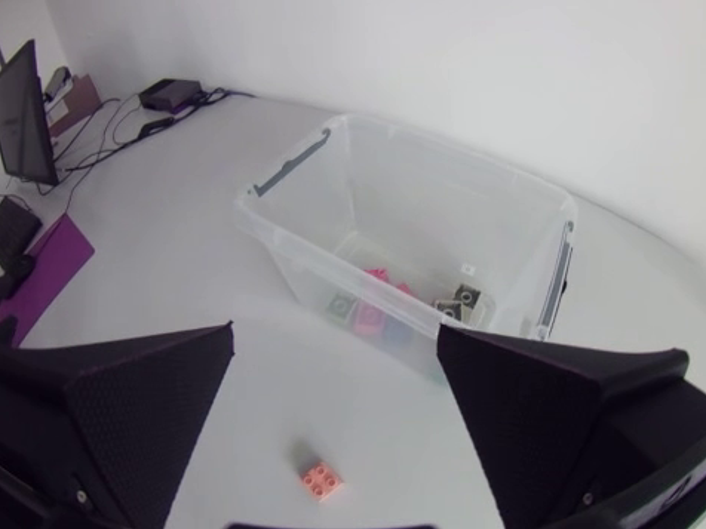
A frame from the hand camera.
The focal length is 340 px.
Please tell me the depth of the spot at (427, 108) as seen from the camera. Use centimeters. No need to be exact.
60 cm
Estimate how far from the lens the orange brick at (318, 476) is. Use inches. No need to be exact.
11 in
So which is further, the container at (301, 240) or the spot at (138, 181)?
the spot at (138, 181)
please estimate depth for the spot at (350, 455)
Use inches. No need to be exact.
12 in
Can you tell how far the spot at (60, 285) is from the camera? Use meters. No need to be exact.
0.46 m
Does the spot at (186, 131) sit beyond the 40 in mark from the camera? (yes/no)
no
